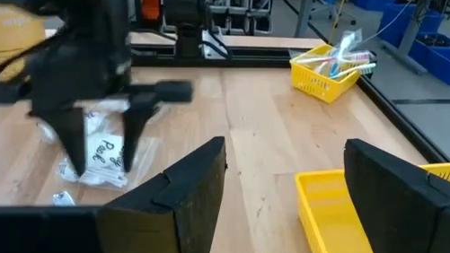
Q: What's the forward offset of the toothbrush bin near <330, 80> from the fingertips along the tool axis?
A: 0.416 m
Q: What is the remaining forward travel for the fingers to reach the packet near <101, 151>?
A: 0.223 m
Q: Where does the toothbrush bin near <330, 80> sit, left or right, with respect to the gripper?
A: right
Q: gripper cam: up or down to line up with the packet near <101, 151>?
A: down
Q: sideways move needed to align with the packet near <101, 151>?
A: 0.206 m left
